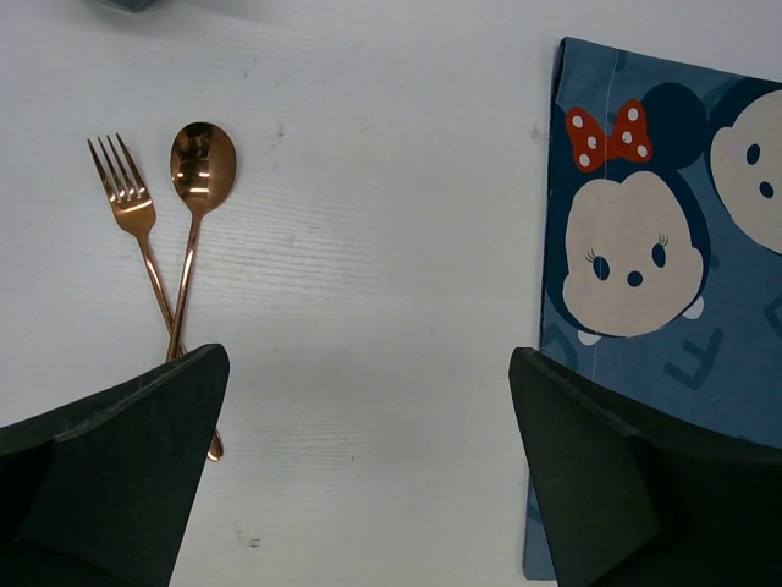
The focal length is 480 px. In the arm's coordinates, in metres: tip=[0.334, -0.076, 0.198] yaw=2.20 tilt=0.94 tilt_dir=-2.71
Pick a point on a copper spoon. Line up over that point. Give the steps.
Copper spoon: at (202, 149)
Where the gripper would land: (311, 335)
Error right in the image ~ -0.069 m
Error up in the image ~ 0.112 m
Image right, in the arm's axes = (cos(yaw), sin(yaw)) = (cos(2.20), sin(2.20)) = (-0.589, 0.808)
Image up, in the arm's axes = (-sin(yaw), cos(yaw)) = (-0.808, -0.589)
Move = error right * image right + error up * image up = -0.069 * (-0.589, 0.808) + 0.112 * (-0.808, -0.589) = (-0.050, -0.122) m
Target = tip + move = (0.334, -0.076) + (-0.050, -0.122) = (0.284, -0.198) m
Length of the move = sqrt((-0.050)**2 + (-0.122)**2) = 0.132 m
Lined up before the move (within 0.02 m)? 0.132 >= 0.02, so no
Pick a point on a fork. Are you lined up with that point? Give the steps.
Fork: at (128, 196)
Where the gripper would land: (311, 335)
Error right in the image ~ -0.115 m
Error up in the image ~ 0.088 m
Image right, in the arm's axes = (cos(yaw), sin(yaw)) = (cos(2.20), sin(2.20)) = (-0.589, 0.808)
Image up, in the arm's axes = (-sin(yaw), cos(yaw)) = (-0.808, -0.589)
Move = error right * image right + error up * image up = -0.115 * (-0.589, 0.808) + 0.088 * (-0.808, -0.589) = (-0.003, -0.145) m
Target = tip + move = (0.334, -0.076) + (-0.003, -0.145) = (0.331, -0.221) m
Length of the move = sqrt((-0.003)**2 + (-0.145)**2) = 0.145 m
Lined up (within 0.02 m)? 0.145 >= 0.02, so no
